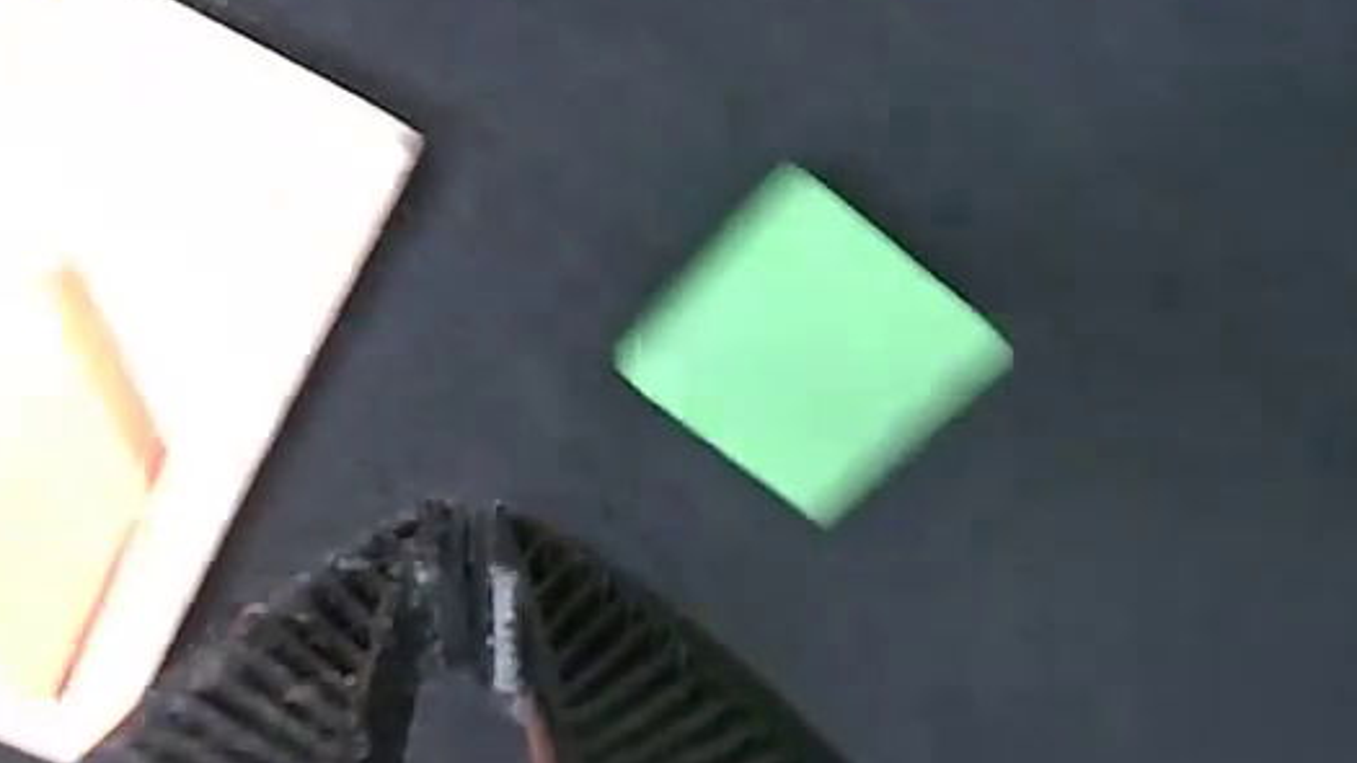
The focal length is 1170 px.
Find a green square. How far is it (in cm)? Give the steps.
Pixel: (807, 350)
Opposite edges: (725, 453), (904, 252)
Apparent span = sqrt((904 - 725)^2 + (453 - 252)^2) = 269 px
True span: about 3.7 cm
Depth = focal length * true span / apparent span = 1170 * 3.7 / 269 = 16.1 cm
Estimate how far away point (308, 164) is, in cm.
15.9
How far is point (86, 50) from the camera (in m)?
0.153
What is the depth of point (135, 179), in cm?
16.1
